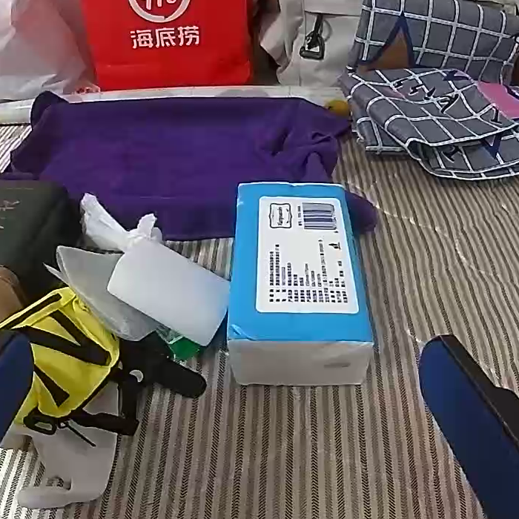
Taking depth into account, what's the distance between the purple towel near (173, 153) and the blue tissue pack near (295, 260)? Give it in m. 0.262 m
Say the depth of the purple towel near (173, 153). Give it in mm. 526 mm
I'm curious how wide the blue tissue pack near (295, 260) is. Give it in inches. 3.5 in
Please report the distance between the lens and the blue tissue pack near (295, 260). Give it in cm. 30.8 cm
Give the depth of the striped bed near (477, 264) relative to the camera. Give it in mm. 374 mm
